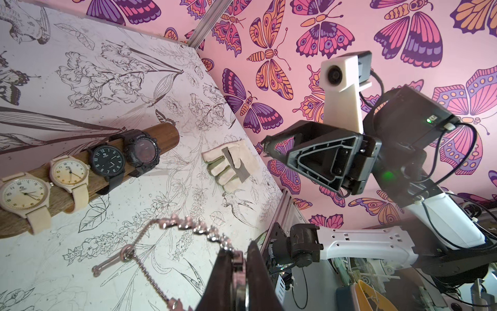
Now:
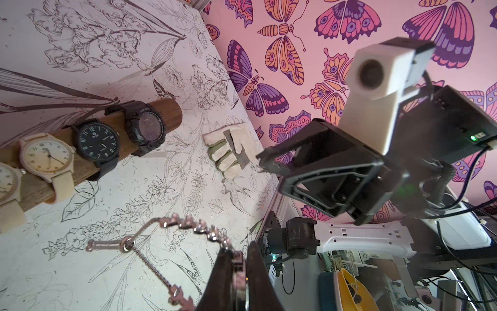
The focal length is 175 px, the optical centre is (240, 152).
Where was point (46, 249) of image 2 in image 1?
[66, 256]
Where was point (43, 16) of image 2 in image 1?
[67, 70]
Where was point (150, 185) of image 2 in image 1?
[154, 200]
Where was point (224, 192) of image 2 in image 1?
[225, 205]
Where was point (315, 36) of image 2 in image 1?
[298, 56]
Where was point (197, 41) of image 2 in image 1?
[194, 73]
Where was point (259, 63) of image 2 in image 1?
[251, 85]
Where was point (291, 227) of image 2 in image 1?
[294, 232]
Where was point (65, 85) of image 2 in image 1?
[83, 120]
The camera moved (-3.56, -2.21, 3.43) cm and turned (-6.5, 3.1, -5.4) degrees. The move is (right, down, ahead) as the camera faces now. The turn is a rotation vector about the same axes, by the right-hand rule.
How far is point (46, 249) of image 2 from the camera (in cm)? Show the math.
Same point in image 1: (66, 256)
Lens distortion: small, but non-square pixels can throw off triangulation
Depth ≈ 19.4 cm
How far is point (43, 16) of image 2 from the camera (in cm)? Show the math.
Same point in image 1: (67, 70)
Lens distortion: small, but non-square pixels can throw off triangulation
Depth ≈ 25.8 cm
